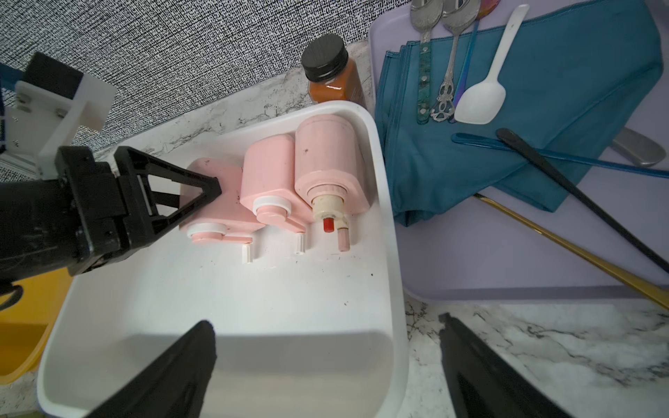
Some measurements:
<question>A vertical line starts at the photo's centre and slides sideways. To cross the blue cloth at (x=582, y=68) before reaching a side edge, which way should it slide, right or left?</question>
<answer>right</answer>
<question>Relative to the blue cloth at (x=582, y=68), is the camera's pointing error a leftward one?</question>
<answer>yes</answer>
